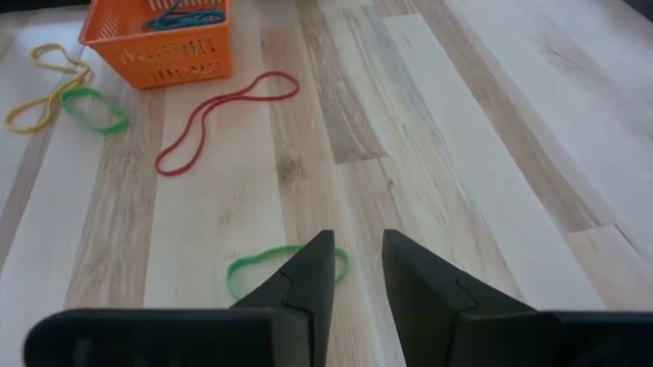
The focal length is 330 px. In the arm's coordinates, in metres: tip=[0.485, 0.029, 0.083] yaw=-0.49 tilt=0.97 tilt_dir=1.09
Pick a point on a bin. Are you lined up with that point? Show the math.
Bin: at (158, 42)
Where the gripper would land if lowered vertically: (348, 314)
Offset right in the picture ≈ -0.141 m
Offset up in the picture ≈ 0.186 m
Picture right, in the arm's axes = (cos(yaw), sin(yaw)) = (cos(-0.49), sin(-0.49)) = (0.882, -0.471)
Picture up, in the arm's axes = (-sin(yaw), cos(yaw)) = (0.471, 0.882)
Move = offset right × picture right + offset up × picture up = -0.141 × (0.882, -0.471) + 0.186 × (0.471, 0.882) = (-0.037, 0.230) m
Target = tip + move = (0.485, 0.029) + (-0.037, 0.230) = (0.448, 0.259) m
Length of the move = √((-0.037)² + 0.230²) = 0.233 m
Lined up (within 0.02 m)? 0.233 ≥ 0.02, so no
